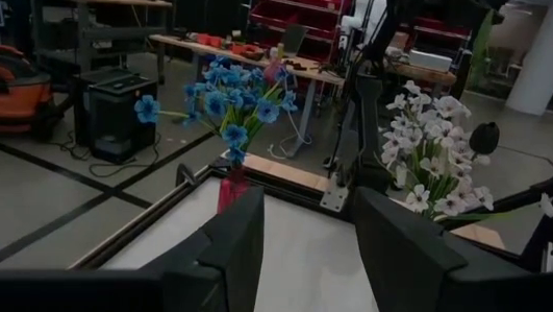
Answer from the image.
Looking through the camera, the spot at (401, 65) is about 2.627 m away.
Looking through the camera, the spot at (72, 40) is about 3.620 m away.
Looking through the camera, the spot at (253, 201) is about 0.093 m away.
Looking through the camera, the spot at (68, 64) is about 3.369 m away.
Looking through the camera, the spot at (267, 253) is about 0.644 m away.
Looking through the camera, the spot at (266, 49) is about 3.173 m away.
